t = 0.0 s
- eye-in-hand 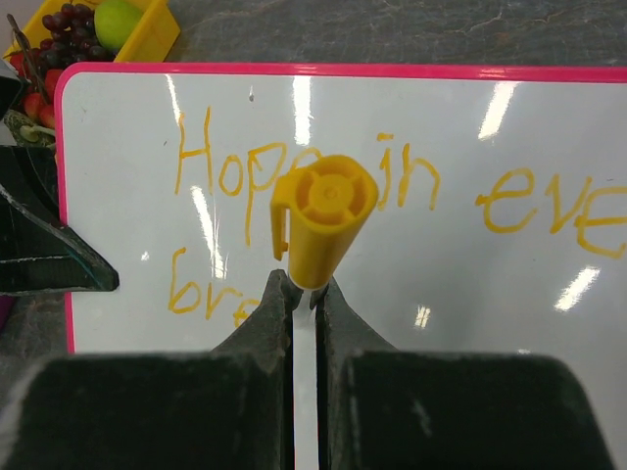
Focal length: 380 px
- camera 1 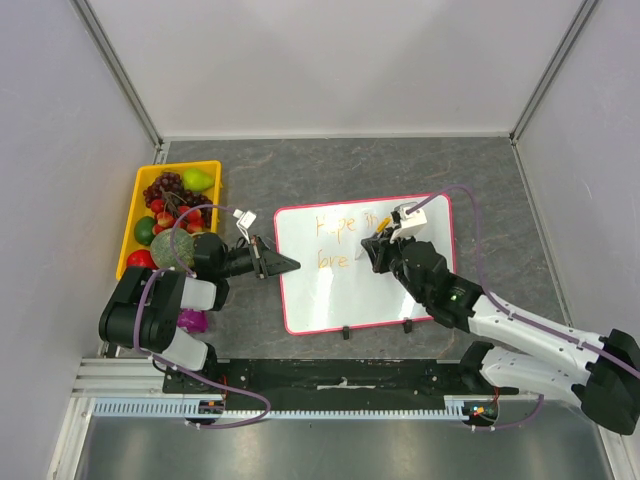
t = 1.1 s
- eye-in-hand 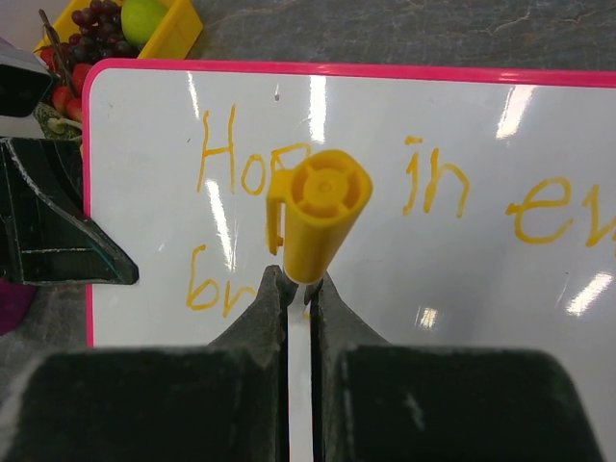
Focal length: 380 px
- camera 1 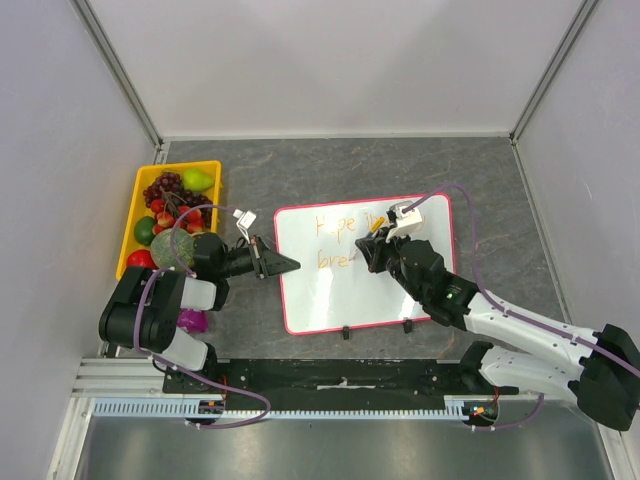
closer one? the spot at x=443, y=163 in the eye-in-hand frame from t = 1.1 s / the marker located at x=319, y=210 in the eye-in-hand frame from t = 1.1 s the marker located at x=319, y=210 in the eye-in-hand frame from t = 1.1 s
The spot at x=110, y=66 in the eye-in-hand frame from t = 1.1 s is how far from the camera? 232 millimetres
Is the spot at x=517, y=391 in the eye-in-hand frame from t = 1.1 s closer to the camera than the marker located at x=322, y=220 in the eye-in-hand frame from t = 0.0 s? yes
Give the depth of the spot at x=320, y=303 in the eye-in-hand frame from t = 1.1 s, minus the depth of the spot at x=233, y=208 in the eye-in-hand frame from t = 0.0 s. -112 millimetres
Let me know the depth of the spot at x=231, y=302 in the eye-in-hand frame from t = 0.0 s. 225 millimetres
